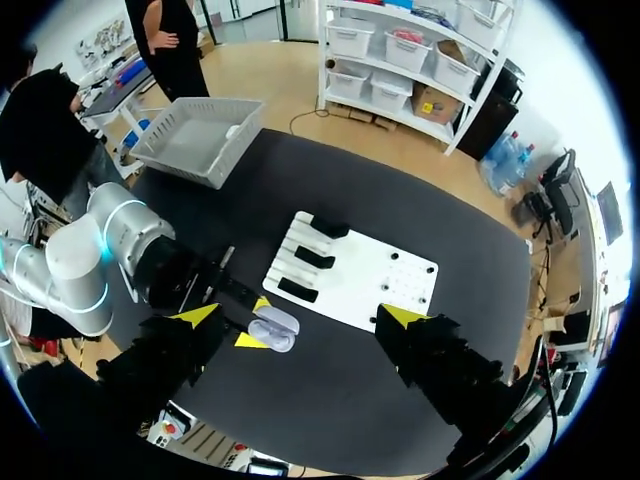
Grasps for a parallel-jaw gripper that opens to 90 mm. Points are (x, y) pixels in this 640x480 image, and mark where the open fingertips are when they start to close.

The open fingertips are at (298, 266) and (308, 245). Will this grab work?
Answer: Yes

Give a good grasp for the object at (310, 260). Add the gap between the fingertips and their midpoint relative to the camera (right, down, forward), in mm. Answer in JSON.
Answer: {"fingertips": [[309, 271], [319, 249]], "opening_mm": 41, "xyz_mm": [12, 45, 356]}

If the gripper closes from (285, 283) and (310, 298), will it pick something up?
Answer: No

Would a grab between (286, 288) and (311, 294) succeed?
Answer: No

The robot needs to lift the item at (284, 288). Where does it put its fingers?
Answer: [[293, 302], [303, 280]]

